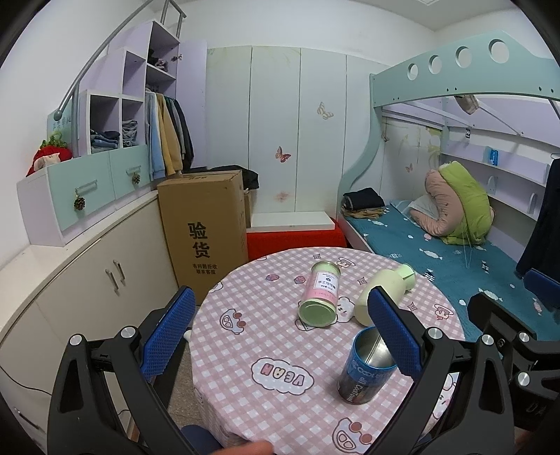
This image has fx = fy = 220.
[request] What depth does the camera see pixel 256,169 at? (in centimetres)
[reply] 179 cm.
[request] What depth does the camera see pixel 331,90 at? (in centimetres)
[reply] 154 cm.
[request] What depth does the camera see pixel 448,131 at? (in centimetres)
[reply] 160 cm.
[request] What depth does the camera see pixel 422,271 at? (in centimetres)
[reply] 99 cm.
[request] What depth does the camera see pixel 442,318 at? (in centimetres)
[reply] 35 cm.
